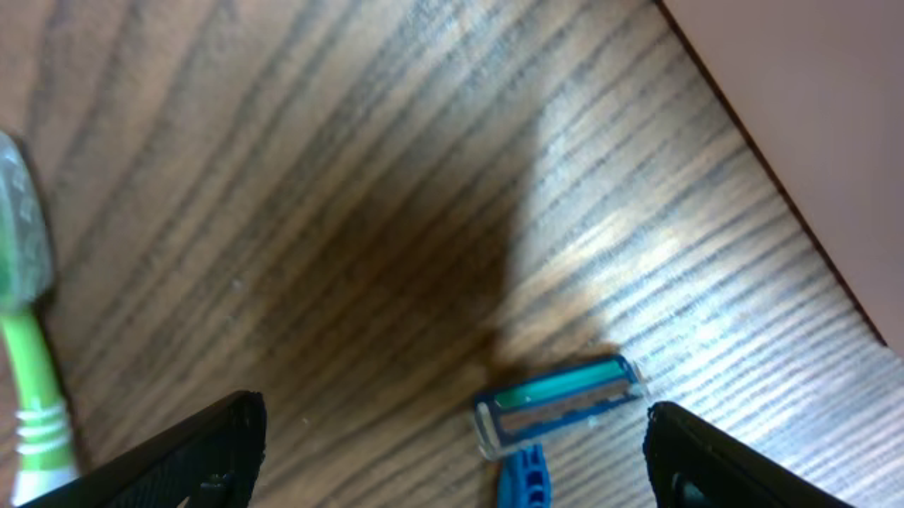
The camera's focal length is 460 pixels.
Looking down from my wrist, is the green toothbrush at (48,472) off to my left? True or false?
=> true
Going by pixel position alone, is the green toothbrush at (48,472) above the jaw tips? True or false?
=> false
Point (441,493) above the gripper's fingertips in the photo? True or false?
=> false
